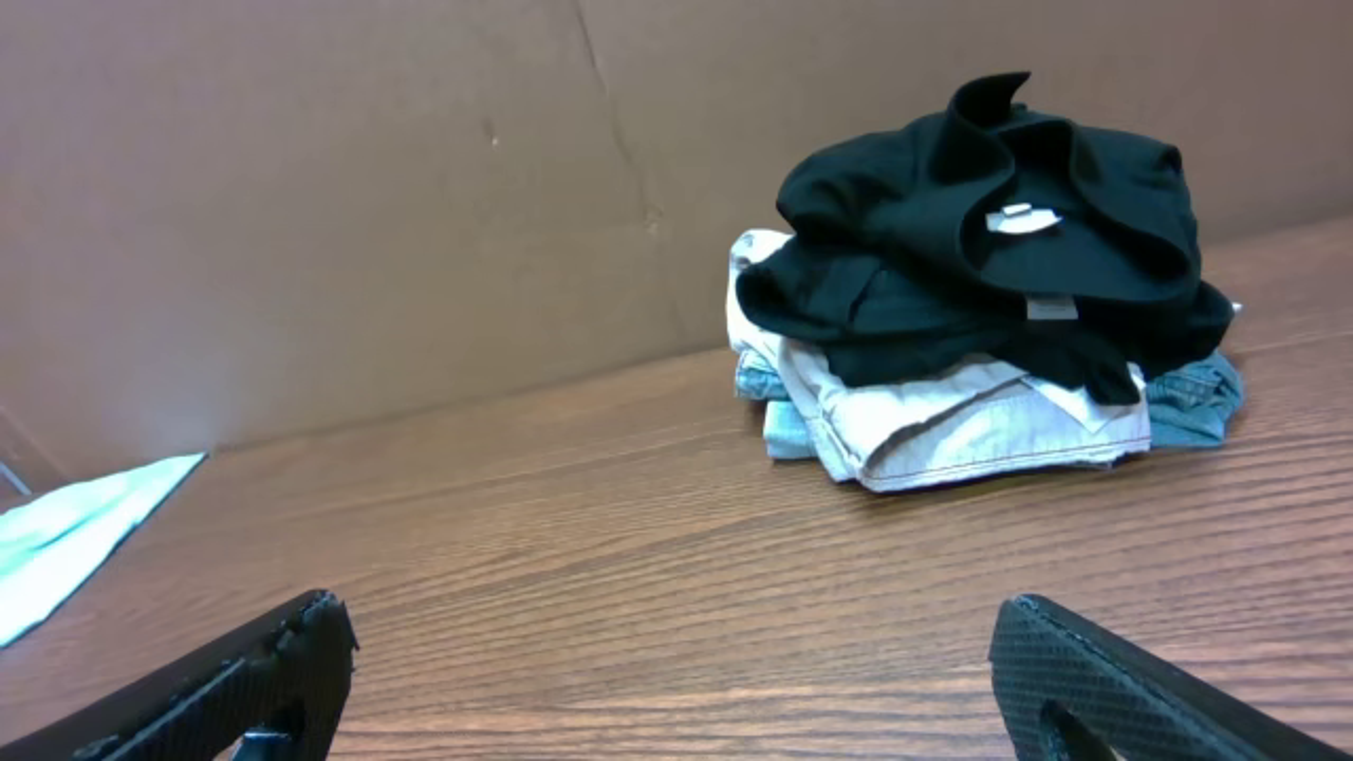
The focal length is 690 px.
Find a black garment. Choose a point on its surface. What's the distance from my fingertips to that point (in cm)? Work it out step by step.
Where the fingertips would meet: pixel (669, 629), depth ~ 9.5 cm
Black garment: pixel (895, 286), depth ~ 36.6 cm
Ahead = object depth - fingertip depth = 36.6 - 9.5 = 27.1 cm
Right of the fingertips ~ 12.0 cm
Down from the fingertips ~ -8.3 cm
Straight-line distance = sqrt(ahead**2 + right**2 + down**2) = sqrt(27.1**2 + 12.0**2 + (-8.3)**2) = 30.8 cm
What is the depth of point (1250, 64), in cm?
49.6
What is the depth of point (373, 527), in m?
0.53
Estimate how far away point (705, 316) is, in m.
0.63
